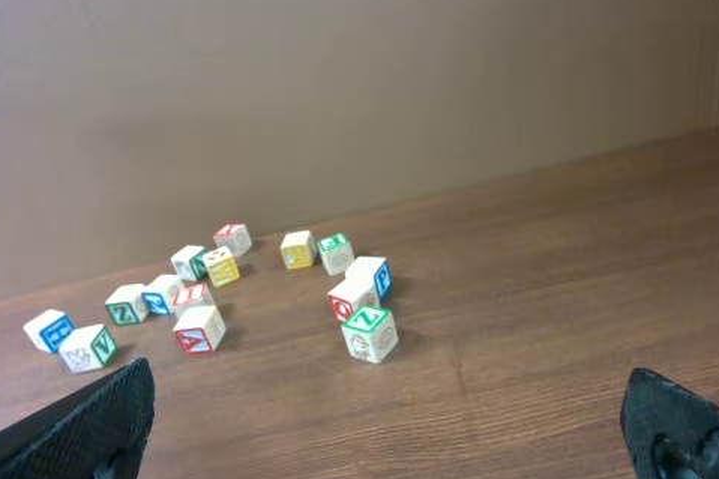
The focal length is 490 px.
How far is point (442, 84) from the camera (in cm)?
59.0
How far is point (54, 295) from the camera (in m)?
0.616
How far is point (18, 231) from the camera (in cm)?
61.2
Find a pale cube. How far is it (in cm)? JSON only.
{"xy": [368, 331], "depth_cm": 37.1}
